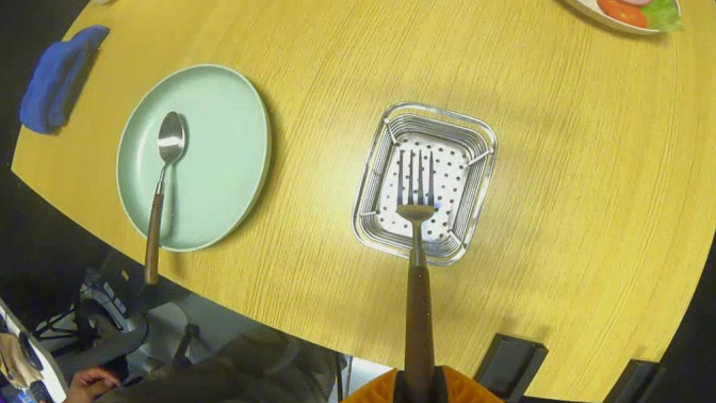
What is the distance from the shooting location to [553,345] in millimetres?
266

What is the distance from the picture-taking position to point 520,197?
0.28m

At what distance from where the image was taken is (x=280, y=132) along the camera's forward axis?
0.33 m

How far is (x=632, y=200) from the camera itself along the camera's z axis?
0.847 ft

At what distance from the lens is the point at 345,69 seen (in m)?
0.32

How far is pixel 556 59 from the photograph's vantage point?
283 mm

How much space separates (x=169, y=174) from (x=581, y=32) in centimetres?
48.0

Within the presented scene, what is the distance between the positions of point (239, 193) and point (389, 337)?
8.37 inches

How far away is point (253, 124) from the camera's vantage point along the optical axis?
329 millimetres

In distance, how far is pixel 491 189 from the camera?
0.29m

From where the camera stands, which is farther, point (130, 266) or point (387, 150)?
point (130, 266)

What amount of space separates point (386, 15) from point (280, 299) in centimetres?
34.8

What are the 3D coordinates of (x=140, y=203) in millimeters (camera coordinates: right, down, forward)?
(-256, -5, 351)

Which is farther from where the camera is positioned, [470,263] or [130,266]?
[130,266]

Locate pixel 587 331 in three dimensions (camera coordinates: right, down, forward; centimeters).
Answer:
(21.6, 14.0, 25.9)

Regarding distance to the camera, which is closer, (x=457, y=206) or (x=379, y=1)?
(x=457, y=206)

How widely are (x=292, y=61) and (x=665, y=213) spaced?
421 millimetres
